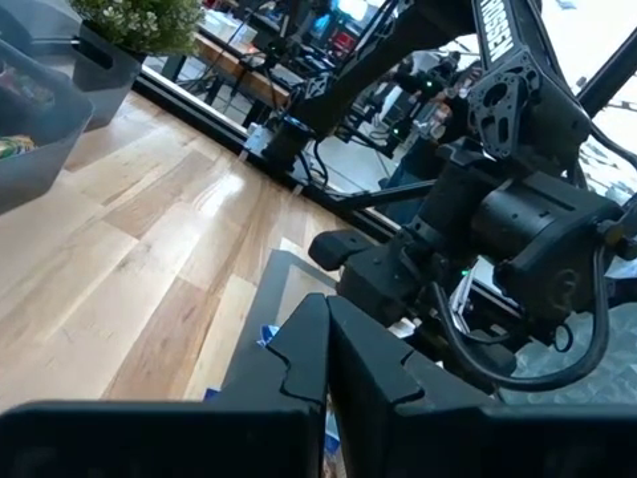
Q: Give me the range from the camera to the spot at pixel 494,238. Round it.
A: about 28 cm
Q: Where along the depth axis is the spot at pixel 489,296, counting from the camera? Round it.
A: about 90 cm
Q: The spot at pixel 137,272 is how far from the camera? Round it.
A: about 35 cm
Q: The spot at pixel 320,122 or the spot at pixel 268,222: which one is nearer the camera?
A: the spot at pixel 268,222
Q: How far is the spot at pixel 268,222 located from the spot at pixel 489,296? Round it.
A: about 53 cm
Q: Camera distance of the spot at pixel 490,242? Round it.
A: about 29 cm
